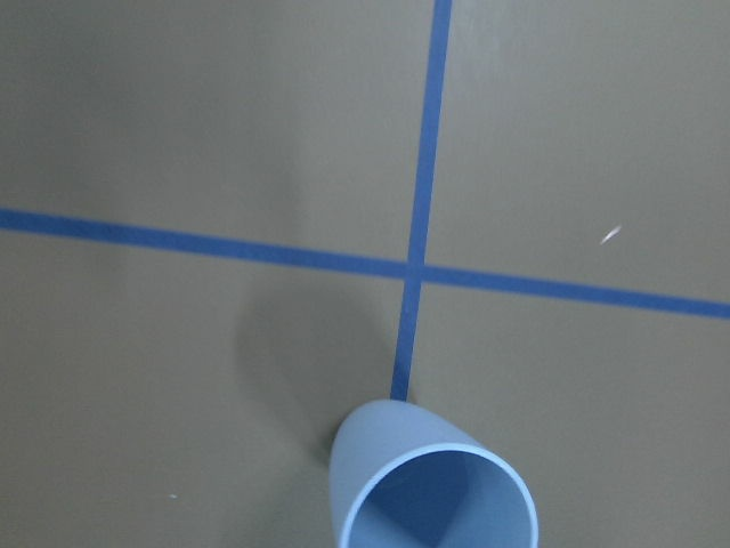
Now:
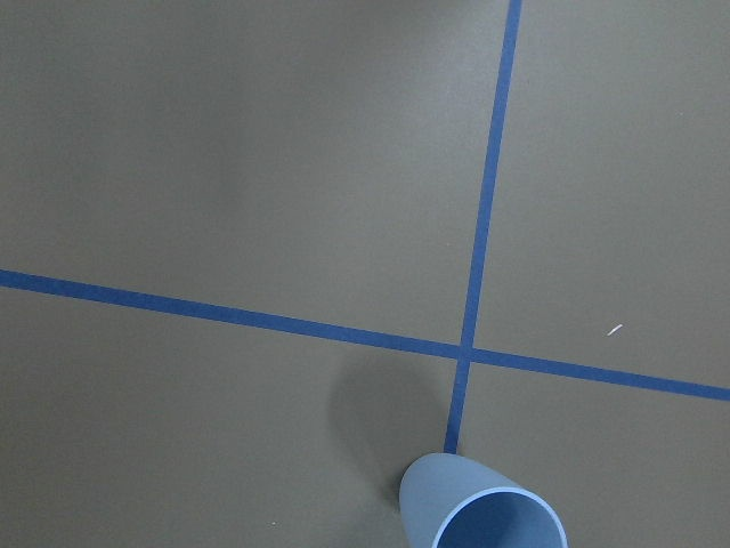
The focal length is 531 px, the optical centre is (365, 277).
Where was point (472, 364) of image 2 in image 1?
[424, 286]
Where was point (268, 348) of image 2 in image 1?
[147, 273]
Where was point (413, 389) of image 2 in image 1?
[347, 320]
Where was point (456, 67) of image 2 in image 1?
out of view
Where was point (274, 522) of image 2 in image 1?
[171, 494]
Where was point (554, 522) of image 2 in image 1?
[519, 489]
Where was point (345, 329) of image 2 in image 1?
[251, 245]
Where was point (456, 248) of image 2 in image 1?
[398, 133]
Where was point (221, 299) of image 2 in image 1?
[77, 209]
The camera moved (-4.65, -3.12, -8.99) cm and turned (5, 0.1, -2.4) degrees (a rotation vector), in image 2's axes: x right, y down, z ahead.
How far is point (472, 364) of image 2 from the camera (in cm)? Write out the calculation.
Match in image 1: (424, 286)
Lens distortion: small
Corrected for the turn = (424, 286) rotated by (-5, -0.1, 2.4) degrees = (422, 335)
Shift in x = 422 − 472 = -50 px
Pixels from centre = 422 − 365 = 57 px
Depth = (focal length × move right − pixels from centre × move ahead) ÷ shift = (531 × (-4.65) − 57 × (-8.99)) ÷ (-50) = (-2469.15 − (-512.43)) ÷ (-50) = -1956.72 ÷ (-50) = 39.1 cm
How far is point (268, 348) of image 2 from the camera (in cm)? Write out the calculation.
Match in image 1: (147, 273)
Lens distortion: small
Corrected for the turn = (147, 273) rotated by (-5, -0.1, 2.4) degrees = (145, 310)
Shift in x = 145 − 268 = -123 px
Pixels from centre = 145 − 365 = -220 px
Depth = (focal length × move right − pixels from centre × move ahead) ÷ shift = (531 × (-4.65) − (-220) × (-8.99)) ÷ (-123) = (-2469.15 − 1977.8) ÷ (-123) = -4446.95 ÷ (-123) = 36.2 cm
